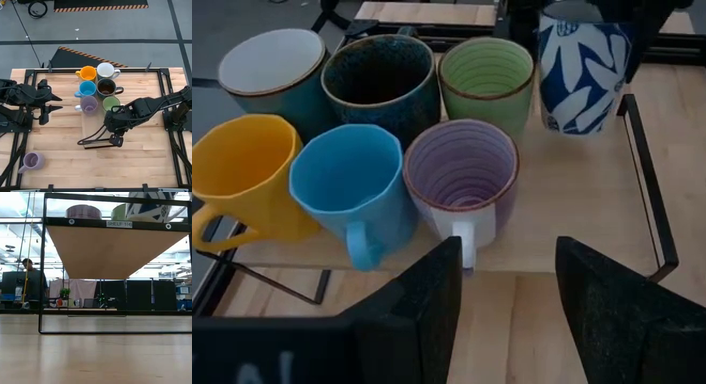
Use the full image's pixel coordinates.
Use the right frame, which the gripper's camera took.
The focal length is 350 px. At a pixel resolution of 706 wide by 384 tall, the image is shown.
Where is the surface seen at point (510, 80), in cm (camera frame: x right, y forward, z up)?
(6.1, 33.8, 11.0)

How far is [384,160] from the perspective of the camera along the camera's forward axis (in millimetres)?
311

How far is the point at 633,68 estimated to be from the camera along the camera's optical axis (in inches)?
11.30

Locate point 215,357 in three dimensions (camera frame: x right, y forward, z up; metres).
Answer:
(-0.023, 0.036, -0.017)

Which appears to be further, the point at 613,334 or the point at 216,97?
the point at 216,97

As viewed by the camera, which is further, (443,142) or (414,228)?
(414,228)

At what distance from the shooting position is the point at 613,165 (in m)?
0.358

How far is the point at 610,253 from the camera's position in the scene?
30.6 centimetres

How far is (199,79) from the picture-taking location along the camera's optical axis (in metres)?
2.202

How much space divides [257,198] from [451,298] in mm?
243

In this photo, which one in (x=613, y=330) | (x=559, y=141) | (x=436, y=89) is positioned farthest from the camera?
(x=559, y=141)

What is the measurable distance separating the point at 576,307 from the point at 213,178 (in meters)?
0.314

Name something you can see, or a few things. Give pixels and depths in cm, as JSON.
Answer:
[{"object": "green mug", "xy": [483, 77], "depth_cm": 34.5}]

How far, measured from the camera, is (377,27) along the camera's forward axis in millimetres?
773

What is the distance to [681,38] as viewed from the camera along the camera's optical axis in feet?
2.098

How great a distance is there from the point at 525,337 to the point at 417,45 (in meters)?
0.346

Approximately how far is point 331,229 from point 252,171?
114mm

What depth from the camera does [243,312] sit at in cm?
47.5
